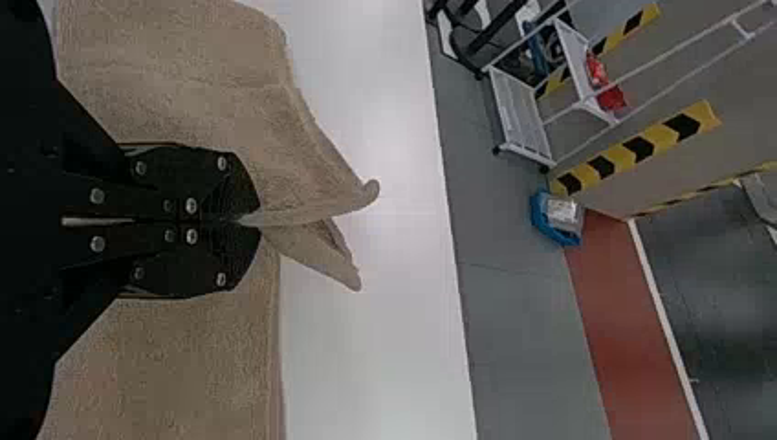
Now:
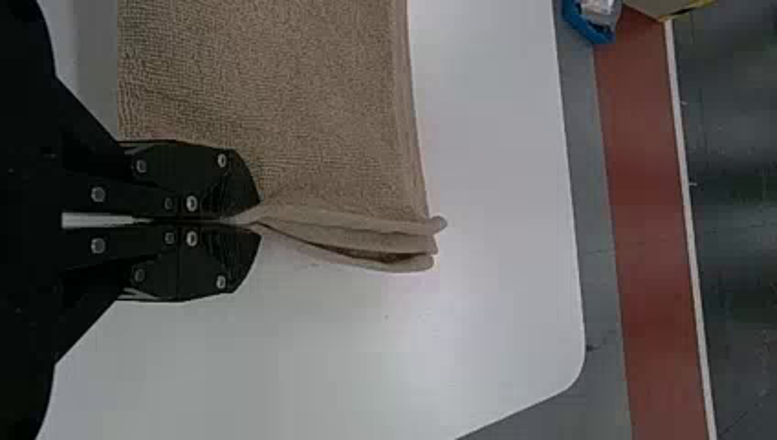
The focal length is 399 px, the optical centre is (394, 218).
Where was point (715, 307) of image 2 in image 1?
out of view
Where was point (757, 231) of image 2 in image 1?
out of view
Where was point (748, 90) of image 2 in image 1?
[723, 278]
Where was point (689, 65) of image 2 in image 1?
[660, 258]
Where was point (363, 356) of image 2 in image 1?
out of view
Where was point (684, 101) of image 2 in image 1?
[663, 293]
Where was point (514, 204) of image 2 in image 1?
out of view
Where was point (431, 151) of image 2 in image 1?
out of view
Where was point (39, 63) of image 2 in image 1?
on the gripper
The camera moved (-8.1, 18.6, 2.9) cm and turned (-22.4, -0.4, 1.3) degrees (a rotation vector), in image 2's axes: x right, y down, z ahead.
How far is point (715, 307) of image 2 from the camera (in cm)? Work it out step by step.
Match in image 1: out of view, so can't triangulate
Depth by eye ≈ 255.2 cm
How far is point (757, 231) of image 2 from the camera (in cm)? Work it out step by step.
Match in image 1: out of view, so can't triangulate
Depth by eye ≈ 312.0 cm
